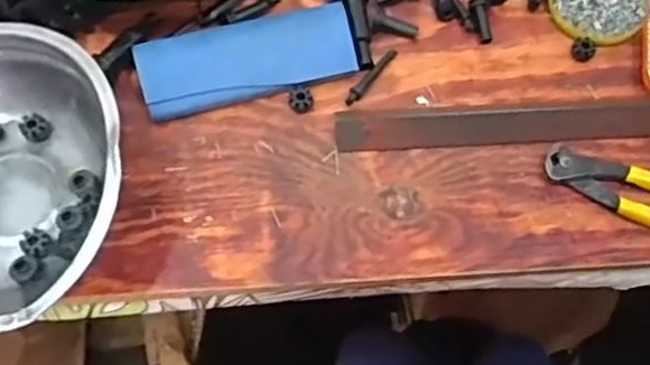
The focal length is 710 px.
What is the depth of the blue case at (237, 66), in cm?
54.6
